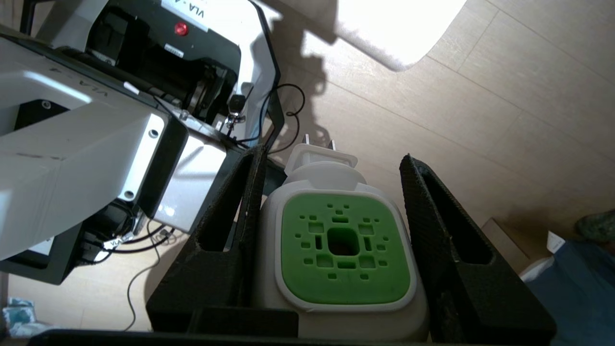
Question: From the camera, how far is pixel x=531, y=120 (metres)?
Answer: 1.06

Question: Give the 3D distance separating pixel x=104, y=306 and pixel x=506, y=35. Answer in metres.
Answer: 1.99

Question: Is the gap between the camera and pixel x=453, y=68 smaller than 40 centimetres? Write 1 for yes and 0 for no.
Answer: 0

